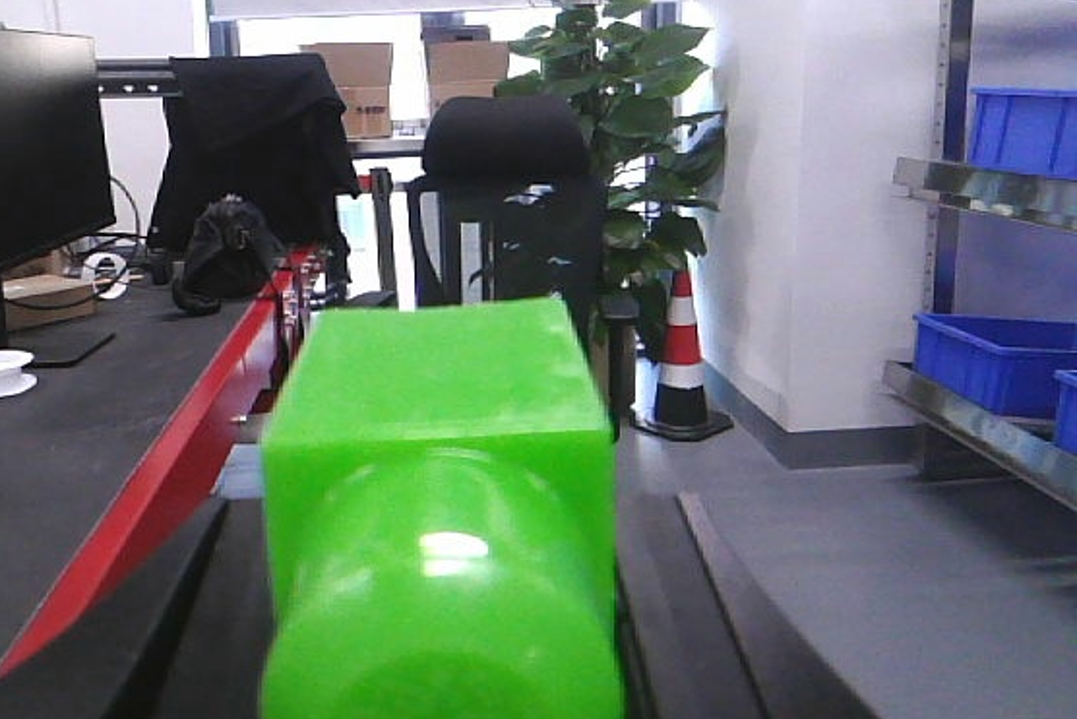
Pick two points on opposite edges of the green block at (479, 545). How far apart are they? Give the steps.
Physical size: about 3.2 cm
Opposite edges: (268, 545), (615, 545)
Apparent size = 615 - 268 = 347 px
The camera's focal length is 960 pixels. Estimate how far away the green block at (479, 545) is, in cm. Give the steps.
Depth = focal length * physical size / apparent size = 960 * 3.2 / 347 = 8.9 cm
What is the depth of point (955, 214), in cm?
240.6
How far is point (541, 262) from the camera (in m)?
2.278
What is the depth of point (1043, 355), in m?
2.065
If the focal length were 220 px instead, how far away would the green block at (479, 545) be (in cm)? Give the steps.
Depth = focal length * physical size / apparent size = 220 * 3.2 / 347 = 2.0 cm
